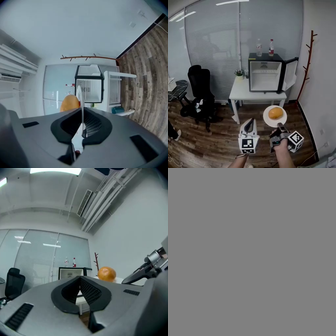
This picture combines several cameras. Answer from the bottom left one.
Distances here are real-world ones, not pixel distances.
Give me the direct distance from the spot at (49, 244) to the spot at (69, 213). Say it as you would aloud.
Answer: one hundred twenty-nine centimetres
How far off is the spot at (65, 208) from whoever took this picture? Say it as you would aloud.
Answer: one hundred forty-five centimetres
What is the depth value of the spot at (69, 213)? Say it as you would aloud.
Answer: one hundred forty-three centimetres
